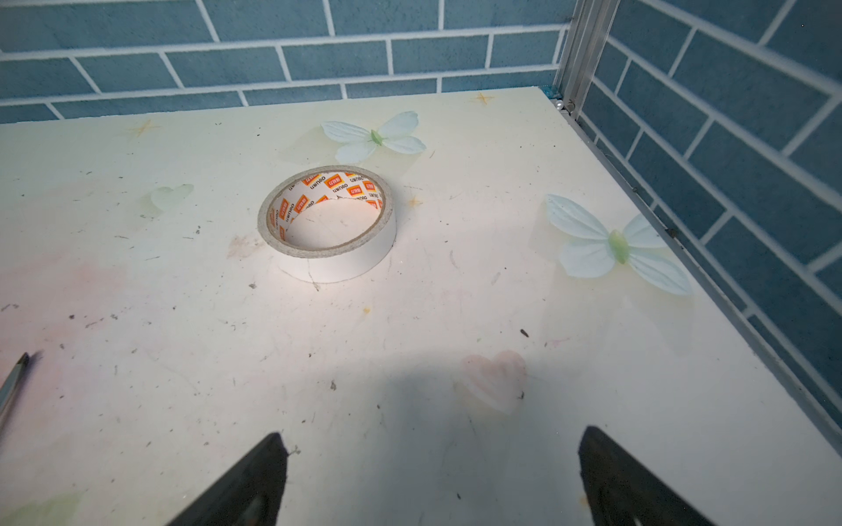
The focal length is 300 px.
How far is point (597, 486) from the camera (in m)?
0.082
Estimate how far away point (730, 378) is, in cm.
16.6
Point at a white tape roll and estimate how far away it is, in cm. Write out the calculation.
Position in the image: (337, 264)
Edge pixels: (260, 233), (393, 215)
Size in pixels = sqrt((393 - 260)^2 + (233 - 215)^2) = 134 px
True size: about 8.8 cm
Distance from the camera = focal length * true size / size in pixels = 300 * 8.8 / 134 = 19.7 cm
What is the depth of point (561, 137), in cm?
31.1
